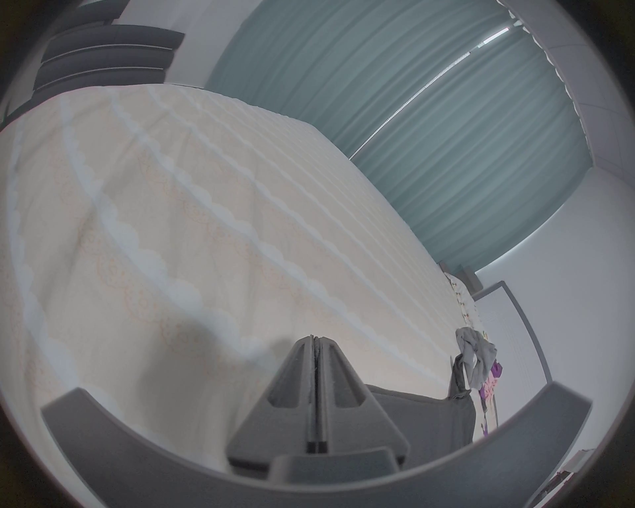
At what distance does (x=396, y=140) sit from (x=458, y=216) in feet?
2.795

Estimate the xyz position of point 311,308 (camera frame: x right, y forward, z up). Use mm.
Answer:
(-5, 150, -48)

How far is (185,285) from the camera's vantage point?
0.090m

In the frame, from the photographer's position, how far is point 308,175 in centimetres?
33.6

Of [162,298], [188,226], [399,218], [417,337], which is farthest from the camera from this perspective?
[399,218]

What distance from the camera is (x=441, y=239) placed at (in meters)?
1.402

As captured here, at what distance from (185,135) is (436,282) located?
0.973 meters

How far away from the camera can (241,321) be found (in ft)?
0.340

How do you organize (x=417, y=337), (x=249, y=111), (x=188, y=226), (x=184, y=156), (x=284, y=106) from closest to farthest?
(x=188, y=226), (x=184, y=156), (x=417, y=337), (x=249, y=111), (x=284, y=106)

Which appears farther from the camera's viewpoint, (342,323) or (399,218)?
(399,218)

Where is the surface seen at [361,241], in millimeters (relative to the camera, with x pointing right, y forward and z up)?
(83, 317, 25)

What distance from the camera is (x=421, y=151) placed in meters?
1.062

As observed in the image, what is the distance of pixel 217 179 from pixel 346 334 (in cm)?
20.9

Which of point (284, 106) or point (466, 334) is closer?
point (466, 334)

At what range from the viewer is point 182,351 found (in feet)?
0.231

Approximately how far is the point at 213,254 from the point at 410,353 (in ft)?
0.949

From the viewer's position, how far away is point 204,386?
0.222ft

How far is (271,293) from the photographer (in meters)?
0.132

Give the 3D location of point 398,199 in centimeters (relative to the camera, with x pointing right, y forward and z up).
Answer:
(67.4, 131.0, 46.0)

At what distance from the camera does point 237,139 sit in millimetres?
233

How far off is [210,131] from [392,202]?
140.8cm

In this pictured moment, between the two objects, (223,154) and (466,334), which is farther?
(466,334)

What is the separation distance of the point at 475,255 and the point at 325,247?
2.012 metres
